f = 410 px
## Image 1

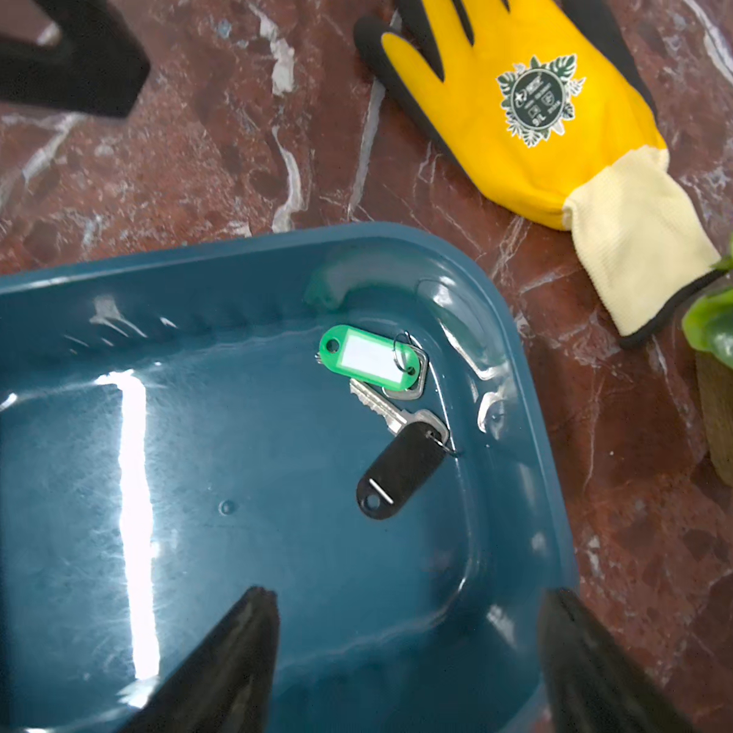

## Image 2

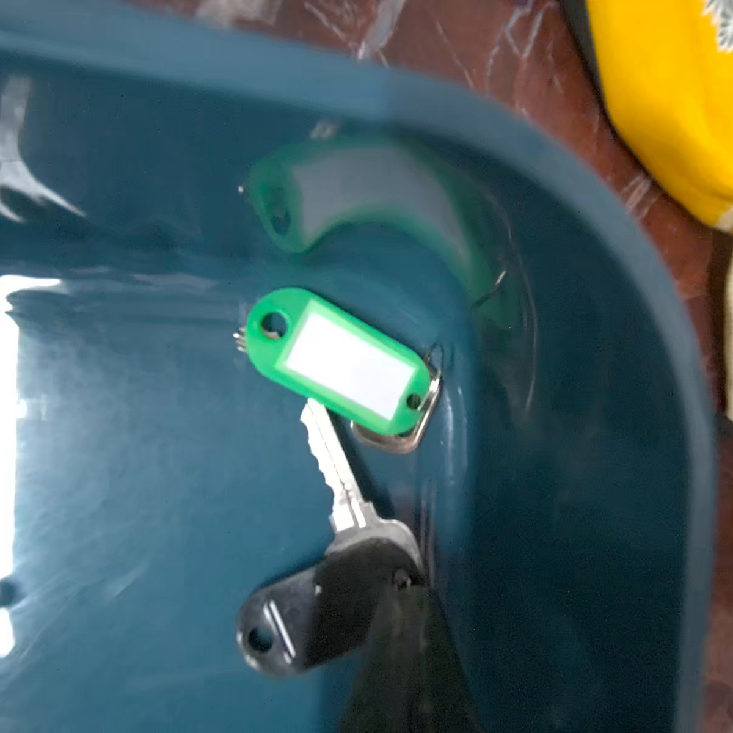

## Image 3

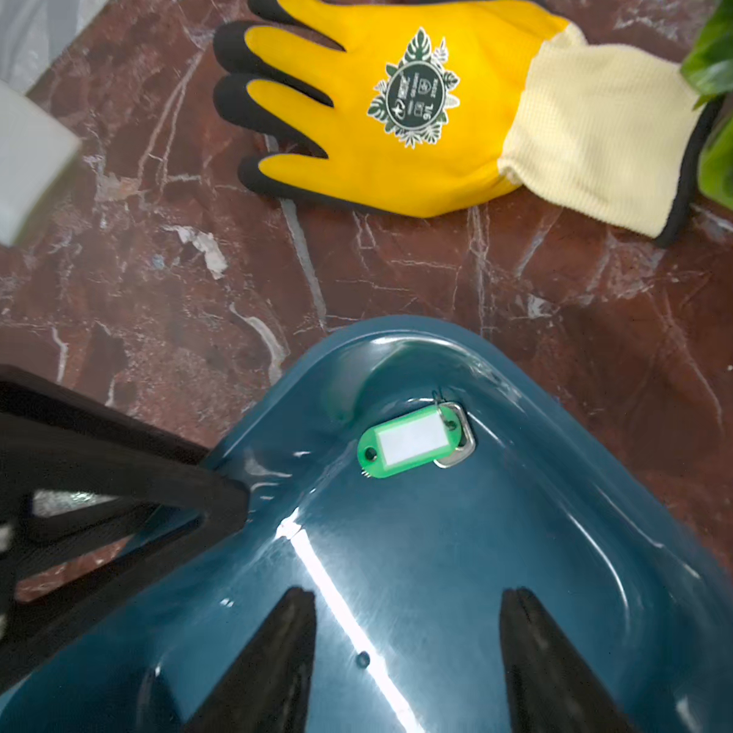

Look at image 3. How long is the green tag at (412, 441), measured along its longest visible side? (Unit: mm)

about 49 millimeters

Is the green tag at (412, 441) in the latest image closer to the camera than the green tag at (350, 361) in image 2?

nope

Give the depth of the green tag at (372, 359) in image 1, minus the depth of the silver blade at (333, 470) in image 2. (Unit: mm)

88 millimeters

